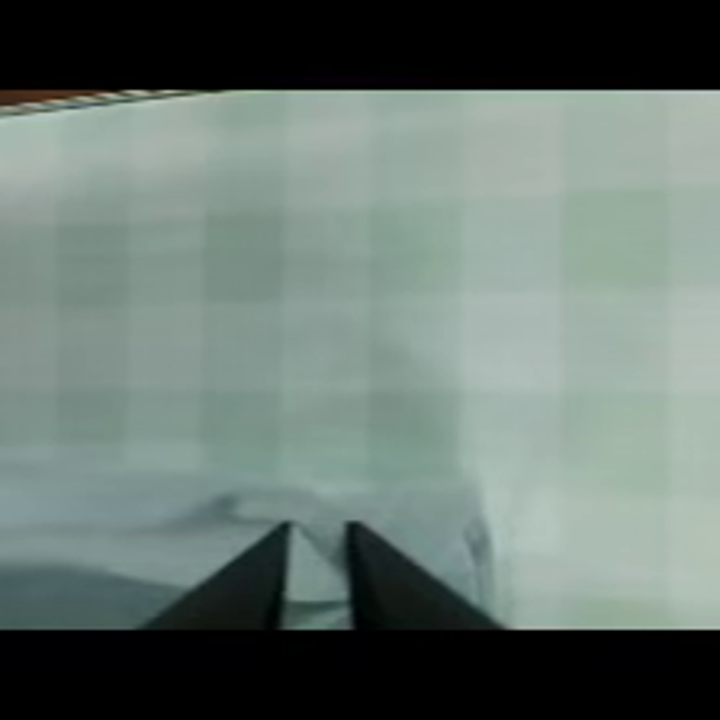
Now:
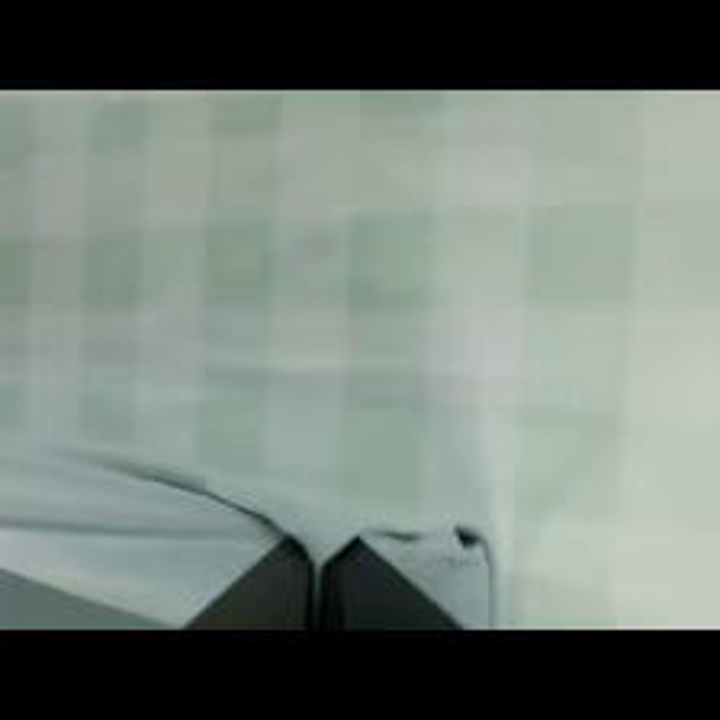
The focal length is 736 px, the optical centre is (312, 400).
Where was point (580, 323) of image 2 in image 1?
[625, 503]
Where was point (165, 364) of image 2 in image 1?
[168, 528]
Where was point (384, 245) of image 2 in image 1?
[414, 412]
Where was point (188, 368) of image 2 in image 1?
[195, 532]
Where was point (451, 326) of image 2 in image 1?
[490, 500]
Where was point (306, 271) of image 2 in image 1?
[330, 435]
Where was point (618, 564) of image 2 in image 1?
out of view
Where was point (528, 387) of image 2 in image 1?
[575, 567]
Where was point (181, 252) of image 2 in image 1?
[186, 407]
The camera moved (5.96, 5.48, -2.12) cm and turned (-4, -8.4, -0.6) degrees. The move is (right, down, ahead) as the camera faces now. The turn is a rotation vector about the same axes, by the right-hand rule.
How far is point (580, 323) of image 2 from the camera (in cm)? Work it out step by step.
Same point in image 1: (625, 503)
Lens distortion: small
Corrected for the turn = (625, 503) rotated by (4, 8.4, 0.6) degrees = (758, 461)
Disparity in x = 758 - 580 = 178 px
Pixels from centre = 758 - 312 = 446 px
Depth = (focal length * move right - pixels from centre * move ahead) / disparity = (736 * 5.96 - 446 * (-2.12)) / 178 = (4386.56 - (-945.52)) / 178 = 5332.08 / 178 = 30.0 cm
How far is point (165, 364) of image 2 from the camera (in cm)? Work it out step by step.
Same point in image 1: (168, 528)
Lens distortion: small
Corrected for the turn = (168, 528) rotated by (4, 8.4, 0.6) degrees = (278, 473)
Disparity in x = 278 - 165 = 113 px
Pixels from centre = 278 - 312 = -34 px
Depth = (focal length * move right - pixels from centre * move ahead) / disparity = (736 * 5.96 - (-34) * (-2.12)) / 113 = (4386.56 - 72.08) / 113 = 4314.48 / 113 = 38.2 cm
